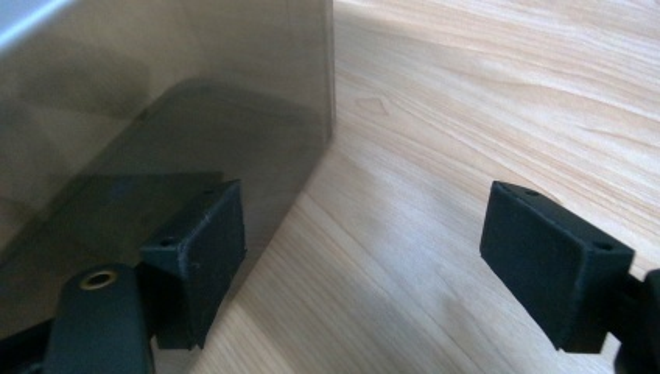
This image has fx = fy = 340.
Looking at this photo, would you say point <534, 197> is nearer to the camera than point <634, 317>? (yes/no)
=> No.
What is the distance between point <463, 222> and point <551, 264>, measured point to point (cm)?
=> 7.4
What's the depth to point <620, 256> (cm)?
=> 6.4
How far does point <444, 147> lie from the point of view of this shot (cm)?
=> 16.9
